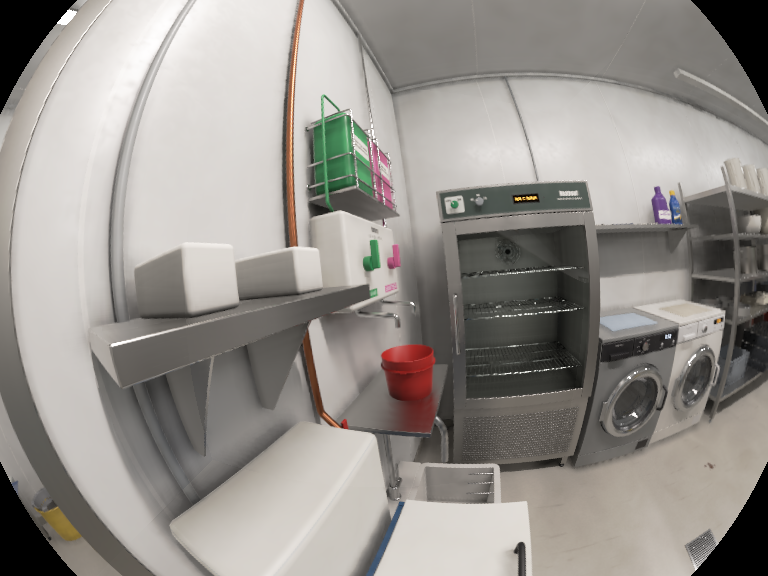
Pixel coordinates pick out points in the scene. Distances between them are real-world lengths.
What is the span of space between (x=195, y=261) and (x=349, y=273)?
0.42m

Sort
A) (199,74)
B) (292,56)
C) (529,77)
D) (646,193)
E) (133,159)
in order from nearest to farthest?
(133,159) < (199,74) < (292,56) < (646,193) < (529,77)

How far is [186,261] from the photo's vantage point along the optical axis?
15.2cm

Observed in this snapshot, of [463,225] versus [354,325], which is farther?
[463,225]

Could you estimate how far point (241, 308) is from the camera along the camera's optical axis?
0.655 ft

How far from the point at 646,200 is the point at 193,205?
97.17 inches

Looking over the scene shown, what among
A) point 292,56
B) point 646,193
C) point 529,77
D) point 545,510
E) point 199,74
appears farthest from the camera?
point 529,77

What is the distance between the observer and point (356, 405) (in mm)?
694

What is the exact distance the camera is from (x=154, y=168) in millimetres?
219

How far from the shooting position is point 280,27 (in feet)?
1.35

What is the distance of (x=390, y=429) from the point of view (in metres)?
0.56

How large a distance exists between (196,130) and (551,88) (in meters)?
2.28

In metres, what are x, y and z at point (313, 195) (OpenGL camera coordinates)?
(-0.184, 0.242, -0.617)

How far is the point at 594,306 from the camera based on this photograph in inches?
34.36

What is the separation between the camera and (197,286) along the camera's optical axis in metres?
0.16

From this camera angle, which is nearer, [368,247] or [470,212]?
[368,247]

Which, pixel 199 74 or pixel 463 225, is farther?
pixel 463 225

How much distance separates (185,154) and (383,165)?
0.67 m

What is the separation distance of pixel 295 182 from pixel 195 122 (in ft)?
0.95

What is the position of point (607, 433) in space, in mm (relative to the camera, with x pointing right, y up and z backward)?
(1267, -825, -867)

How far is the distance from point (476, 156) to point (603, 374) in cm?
155.9

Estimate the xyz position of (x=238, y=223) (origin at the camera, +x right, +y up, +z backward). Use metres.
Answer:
(-0.254, 0.113, -0.384)

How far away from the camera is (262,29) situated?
1.154 ft
